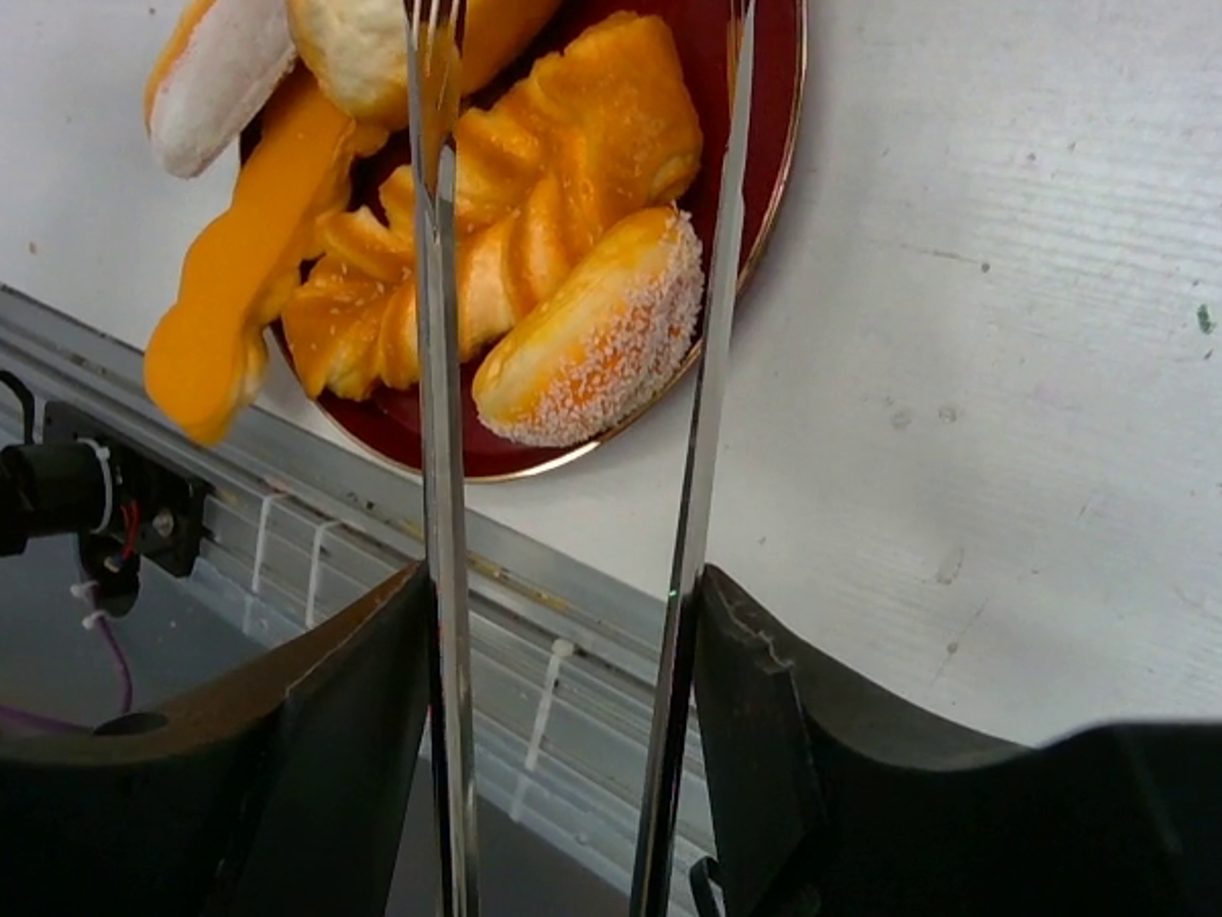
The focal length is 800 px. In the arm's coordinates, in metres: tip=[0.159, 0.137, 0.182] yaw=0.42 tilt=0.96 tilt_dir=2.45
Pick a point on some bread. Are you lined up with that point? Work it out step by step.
Bread: at (229, 49)
Spot straight below the gripper: (832, 508)
Offset right in the picture ≈ -0.236 m
Offset up in the picture ≈ 0.190 m
Picture right, in the arm's axes = (cos(yaw), sin(yaw)) = (cos(0.42), sin(0.42)) = (0.913, 0.408)
Picture up, in the arm's axes = (-sin(yaw), cos(yaw)) = (-0.408, 0.913)
Move = offset right * picture right + offset up * picture up = -0.236 * (0.913, 0.408) + 0.190 * (-0.408, 0.913) = (-0.293, 0.077) m
Target = tip + move = (0.159, 0.137) + (-0.293, 0.077) = (-0.134, 0.214) m
Length of the move = sqrt((-0.293)^2 + 0.077^2) = 0.303 m
Lined up (within 0.02 m)? 0.303 >= 0.02, so no
